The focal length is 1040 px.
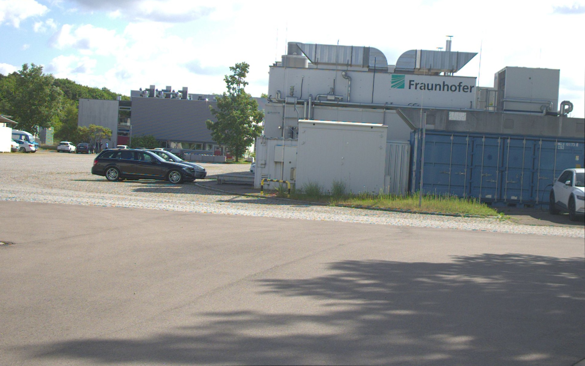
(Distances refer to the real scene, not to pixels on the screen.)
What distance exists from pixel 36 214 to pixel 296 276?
9557 millimetres

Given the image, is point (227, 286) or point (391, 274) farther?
point (391, 274)

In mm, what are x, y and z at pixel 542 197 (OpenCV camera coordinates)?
(8842, 626, 36583)

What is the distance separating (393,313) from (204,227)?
920 cm

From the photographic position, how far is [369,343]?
845 centimetres

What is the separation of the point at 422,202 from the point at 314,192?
4.30 metres

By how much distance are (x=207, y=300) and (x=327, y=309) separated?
1.17m

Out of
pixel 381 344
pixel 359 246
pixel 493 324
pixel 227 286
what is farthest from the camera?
pixel 359 246

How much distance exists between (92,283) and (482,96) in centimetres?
3397

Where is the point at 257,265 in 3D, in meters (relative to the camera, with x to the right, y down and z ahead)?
(-0.41, 1.05, 12.89)

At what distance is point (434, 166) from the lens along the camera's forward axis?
1450 inches

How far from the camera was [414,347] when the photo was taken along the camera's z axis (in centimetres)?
840

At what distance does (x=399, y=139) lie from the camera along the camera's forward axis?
129 ft

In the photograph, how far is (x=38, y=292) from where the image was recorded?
388 inches

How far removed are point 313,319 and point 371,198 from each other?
2464cm

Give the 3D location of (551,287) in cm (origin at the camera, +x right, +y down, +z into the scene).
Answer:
(313, 129, 1249)

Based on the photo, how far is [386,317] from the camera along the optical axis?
963 cm

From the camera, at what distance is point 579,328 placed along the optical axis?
9.69 meters

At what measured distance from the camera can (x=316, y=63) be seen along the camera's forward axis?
4927 centimetres

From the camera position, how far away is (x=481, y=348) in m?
8.50

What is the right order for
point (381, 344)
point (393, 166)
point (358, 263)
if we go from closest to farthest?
point (381, 344)
point (358, 263)
point (393, 166)

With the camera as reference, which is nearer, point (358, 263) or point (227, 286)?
point (227, 286)

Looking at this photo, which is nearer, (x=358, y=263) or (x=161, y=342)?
(x=161, y=342)
